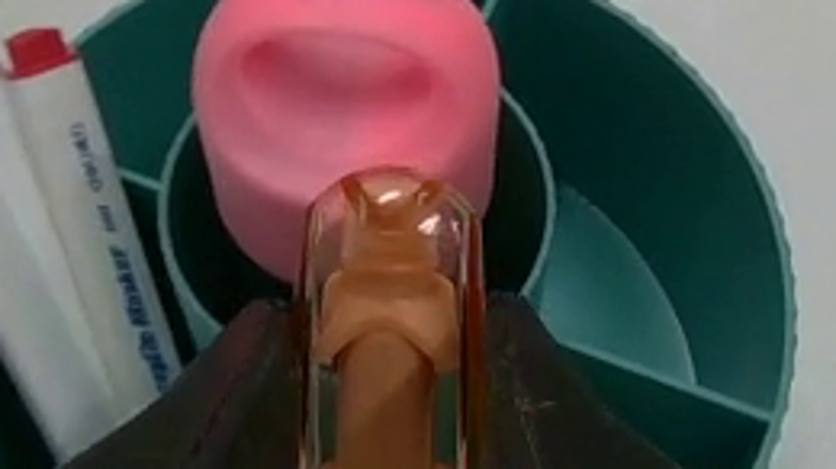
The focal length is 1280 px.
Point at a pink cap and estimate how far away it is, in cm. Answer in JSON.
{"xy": [342, 65], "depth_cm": 16.4}
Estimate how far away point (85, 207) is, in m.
0.22
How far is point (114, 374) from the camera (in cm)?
22.3
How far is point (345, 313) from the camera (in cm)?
14.3
